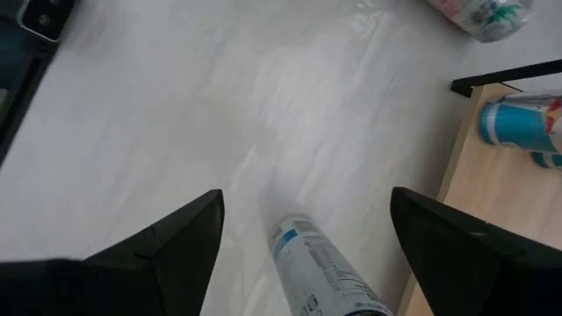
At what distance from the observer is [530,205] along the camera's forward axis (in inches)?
12.03

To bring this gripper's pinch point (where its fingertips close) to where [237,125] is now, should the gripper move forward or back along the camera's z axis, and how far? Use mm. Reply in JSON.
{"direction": "forward", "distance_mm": 174}

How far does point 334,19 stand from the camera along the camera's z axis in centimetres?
28.6

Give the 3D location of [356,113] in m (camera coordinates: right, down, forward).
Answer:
(0.082, -0.047, 0.304)

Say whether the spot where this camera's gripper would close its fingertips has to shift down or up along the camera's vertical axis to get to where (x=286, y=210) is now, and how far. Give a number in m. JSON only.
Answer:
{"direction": "down", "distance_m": 0.037}

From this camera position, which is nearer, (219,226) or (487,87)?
(219,226)

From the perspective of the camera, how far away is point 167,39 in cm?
26.1

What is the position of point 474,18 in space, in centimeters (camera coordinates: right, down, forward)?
(18.9, -13.4, 27.4)

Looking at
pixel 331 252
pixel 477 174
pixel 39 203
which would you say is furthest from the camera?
pixel 477 174

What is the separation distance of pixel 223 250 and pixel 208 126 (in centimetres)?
12.9

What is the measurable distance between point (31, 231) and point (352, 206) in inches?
12.45

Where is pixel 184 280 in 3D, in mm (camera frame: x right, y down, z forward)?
(-24, 32, 73)

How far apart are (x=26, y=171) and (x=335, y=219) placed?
0.301 metres

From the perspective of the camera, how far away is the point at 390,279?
13.37 inches

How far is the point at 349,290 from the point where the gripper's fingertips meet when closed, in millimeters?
103

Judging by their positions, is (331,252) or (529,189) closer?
(331,252)

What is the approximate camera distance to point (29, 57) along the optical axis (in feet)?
0.791

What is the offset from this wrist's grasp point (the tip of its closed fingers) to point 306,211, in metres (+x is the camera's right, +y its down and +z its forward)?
(0.020, 0.040, 0.200)

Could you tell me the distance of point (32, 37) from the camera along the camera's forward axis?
238 millimetres

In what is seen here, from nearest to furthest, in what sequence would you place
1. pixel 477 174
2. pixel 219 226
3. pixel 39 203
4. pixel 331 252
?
1. pixel 219 226
2. pixel 331 252
3. pixel 39 203
4. pixel 477 174

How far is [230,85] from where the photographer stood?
0.908ft

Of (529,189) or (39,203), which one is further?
(529,189)

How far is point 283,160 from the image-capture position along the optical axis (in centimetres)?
29.6

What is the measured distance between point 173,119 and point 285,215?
0.149 metres

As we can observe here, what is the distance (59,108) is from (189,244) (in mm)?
256

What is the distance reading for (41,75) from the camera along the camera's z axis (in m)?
0.245

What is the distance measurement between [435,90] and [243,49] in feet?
0.707
